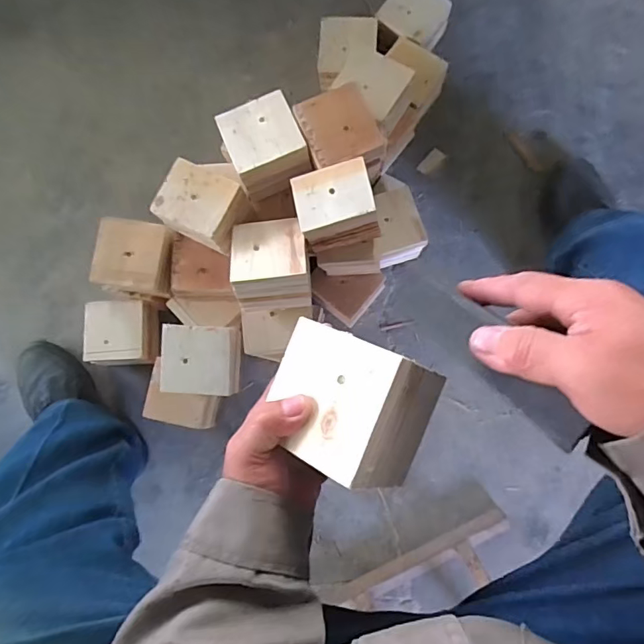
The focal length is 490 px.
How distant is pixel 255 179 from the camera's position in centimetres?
63.1

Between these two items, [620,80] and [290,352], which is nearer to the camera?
[290,352]

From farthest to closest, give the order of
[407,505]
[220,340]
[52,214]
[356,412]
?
1. [52,214]
2. [407,505]
3. [220,340]
4. [356,412]

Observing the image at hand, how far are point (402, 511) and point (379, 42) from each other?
754 millimetres

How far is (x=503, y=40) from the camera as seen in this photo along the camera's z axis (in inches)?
33.07

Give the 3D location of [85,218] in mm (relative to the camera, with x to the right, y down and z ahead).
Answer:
(-440, -192, 909)

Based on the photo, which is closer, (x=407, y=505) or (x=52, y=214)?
(x=407, y=505)

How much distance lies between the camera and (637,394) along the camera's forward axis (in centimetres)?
22.9

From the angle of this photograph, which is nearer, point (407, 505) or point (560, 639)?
point (560, 639)

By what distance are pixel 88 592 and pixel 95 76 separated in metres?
0.941

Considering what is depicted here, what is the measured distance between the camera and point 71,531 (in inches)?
17.69

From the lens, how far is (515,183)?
0.810m

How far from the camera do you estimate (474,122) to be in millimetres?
821

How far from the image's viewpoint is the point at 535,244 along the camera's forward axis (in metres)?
0.820

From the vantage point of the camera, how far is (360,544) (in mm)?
753

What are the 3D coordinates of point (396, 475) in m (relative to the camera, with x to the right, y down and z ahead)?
(0.054, 0.111, 0.354)

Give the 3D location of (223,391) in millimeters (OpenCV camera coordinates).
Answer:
(-131, 92, 653)

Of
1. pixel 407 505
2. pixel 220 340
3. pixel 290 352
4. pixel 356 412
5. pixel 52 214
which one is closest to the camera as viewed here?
pixel 356 412

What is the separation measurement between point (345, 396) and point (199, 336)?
384mm

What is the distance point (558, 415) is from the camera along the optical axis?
270 millimetres

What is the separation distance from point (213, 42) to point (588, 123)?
0.673m

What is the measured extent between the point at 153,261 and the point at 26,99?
24.09 inches

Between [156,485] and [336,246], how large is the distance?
48.4 cm
